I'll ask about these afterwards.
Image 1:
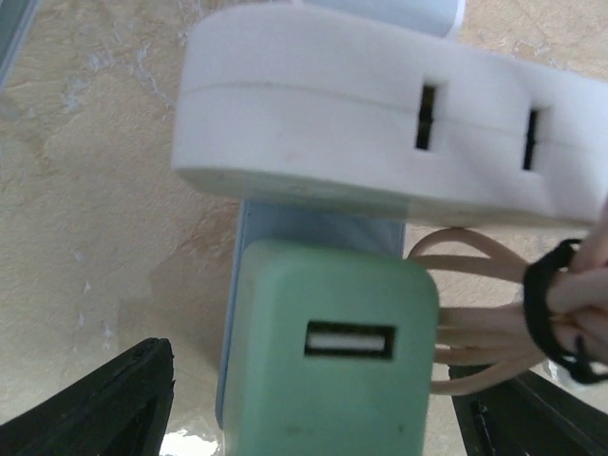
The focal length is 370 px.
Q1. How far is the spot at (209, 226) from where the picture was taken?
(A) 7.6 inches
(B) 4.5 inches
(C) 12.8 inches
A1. B

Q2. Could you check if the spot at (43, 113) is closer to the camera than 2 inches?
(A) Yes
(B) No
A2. B

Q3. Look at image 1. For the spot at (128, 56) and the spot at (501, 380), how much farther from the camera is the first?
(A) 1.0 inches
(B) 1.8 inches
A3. B

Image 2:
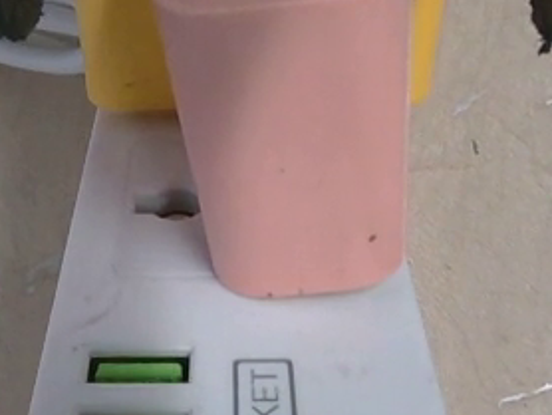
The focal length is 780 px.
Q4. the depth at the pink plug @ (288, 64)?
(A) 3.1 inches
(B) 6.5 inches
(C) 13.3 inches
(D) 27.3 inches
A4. A

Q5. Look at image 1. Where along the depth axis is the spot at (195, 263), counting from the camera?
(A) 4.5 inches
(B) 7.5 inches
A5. A

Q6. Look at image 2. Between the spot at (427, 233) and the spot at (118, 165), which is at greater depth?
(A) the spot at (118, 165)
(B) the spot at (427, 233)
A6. B

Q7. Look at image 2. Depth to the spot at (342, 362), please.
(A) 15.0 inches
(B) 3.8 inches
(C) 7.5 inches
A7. B

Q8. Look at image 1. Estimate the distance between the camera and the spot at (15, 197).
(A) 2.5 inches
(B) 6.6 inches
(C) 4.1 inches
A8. C

